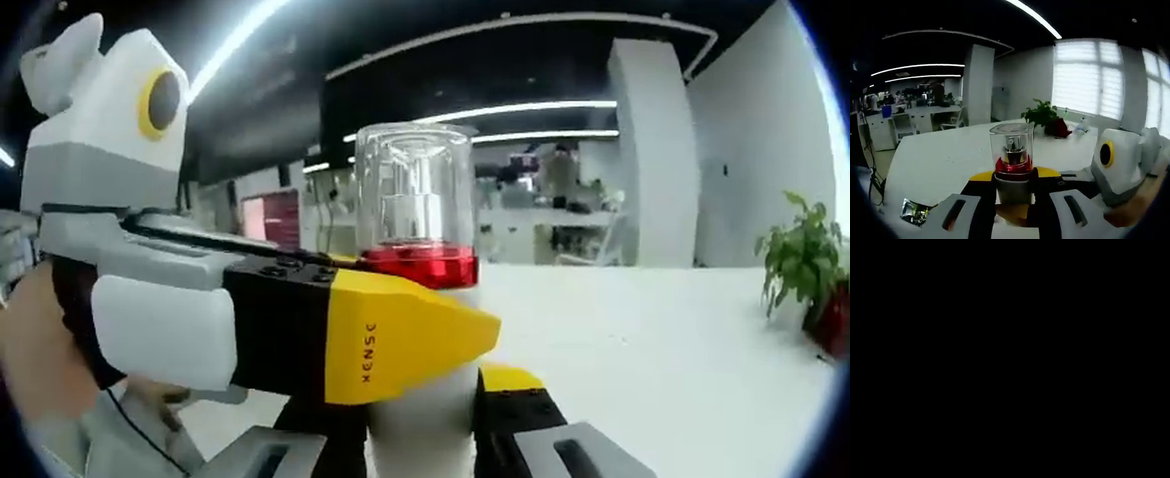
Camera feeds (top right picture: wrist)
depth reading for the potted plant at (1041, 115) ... 97.3 cm.
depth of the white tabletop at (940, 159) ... 51.5 cm.
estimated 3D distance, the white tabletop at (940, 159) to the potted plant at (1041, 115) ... 90.4 cm.
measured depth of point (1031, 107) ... 294.0 cm.
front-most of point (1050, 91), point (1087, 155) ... Point (1087, 155).
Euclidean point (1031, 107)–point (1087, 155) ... 238.2 cm.
